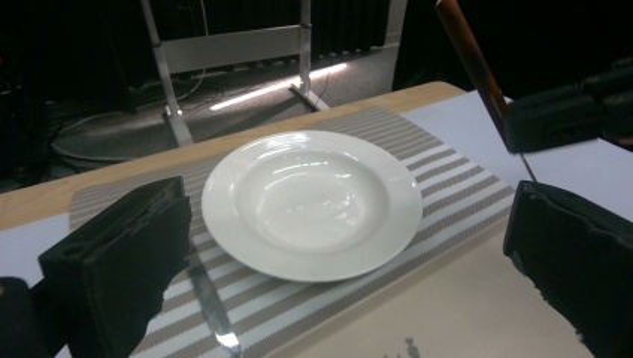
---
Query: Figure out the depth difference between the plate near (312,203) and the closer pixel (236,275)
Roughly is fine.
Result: Depth difference is 6 cm.
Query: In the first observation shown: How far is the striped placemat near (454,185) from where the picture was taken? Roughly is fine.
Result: Estimated at 39 cm.
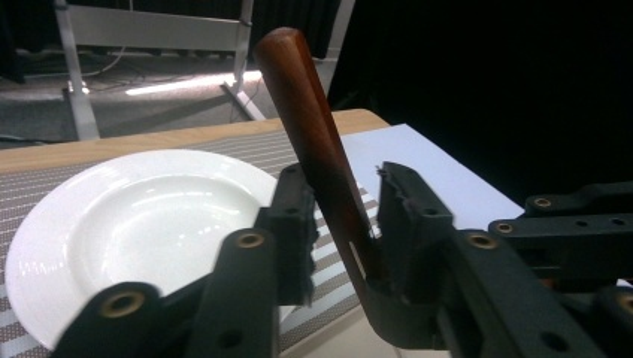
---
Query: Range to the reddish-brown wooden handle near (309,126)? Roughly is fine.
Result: The reddish-brown wooden handle near (309,126) sits about 11 cm away.
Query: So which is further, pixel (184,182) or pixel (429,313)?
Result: Pixel (184,182), it's more distant.
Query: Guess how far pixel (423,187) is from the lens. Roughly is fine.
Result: Somewhere near 9 cm.
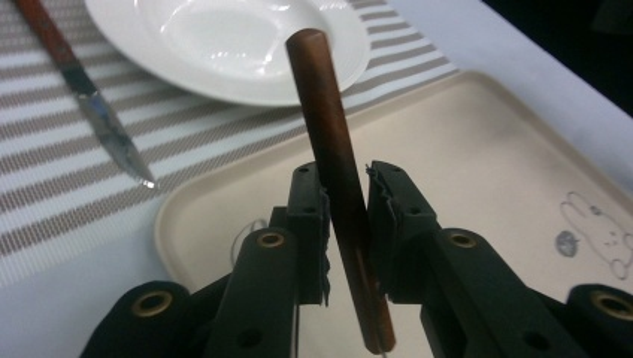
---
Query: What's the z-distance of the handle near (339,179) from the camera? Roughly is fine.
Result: Close to 9 cm.
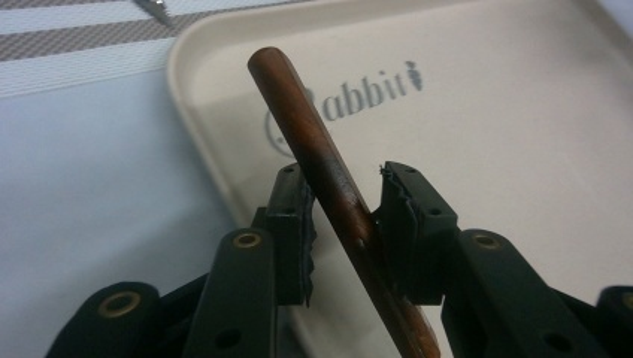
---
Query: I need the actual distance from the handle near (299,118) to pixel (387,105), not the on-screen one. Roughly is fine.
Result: Close to 9 cm.
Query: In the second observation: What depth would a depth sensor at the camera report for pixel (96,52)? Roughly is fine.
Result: It's roughly 177 cm from the lens.
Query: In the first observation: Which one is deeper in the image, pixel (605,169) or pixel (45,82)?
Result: Looks like pixel (45,82).
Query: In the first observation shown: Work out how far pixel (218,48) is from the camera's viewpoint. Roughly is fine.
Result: Close to 158 cm.
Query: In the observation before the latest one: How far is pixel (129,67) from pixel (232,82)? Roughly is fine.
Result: 8 cm
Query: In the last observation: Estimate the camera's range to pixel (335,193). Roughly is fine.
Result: 9 cm.
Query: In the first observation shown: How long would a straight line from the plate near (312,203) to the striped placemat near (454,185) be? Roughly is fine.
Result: 18 cm
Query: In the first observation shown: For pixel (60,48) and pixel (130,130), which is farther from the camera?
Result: That's pixel (130,130).
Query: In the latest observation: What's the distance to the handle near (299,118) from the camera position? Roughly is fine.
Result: Depth: 9 cm.
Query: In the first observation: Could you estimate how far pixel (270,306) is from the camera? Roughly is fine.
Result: That's 26 cm.
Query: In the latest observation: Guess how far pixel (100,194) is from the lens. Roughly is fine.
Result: About 11 cm from the camera.
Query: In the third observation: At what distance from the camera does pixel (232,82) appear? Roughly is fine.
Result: 21 cm.
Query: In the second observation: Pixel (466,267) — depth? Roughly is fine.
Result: Maybe 6 cm.
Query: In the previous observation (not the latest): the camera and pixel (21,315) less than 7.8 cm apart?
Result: No
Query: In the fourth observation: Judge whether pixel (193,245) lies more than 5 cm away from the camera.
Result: Yes
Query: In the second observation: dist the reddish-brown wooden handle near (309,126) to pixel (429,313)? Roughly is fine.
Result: About 7 cm.
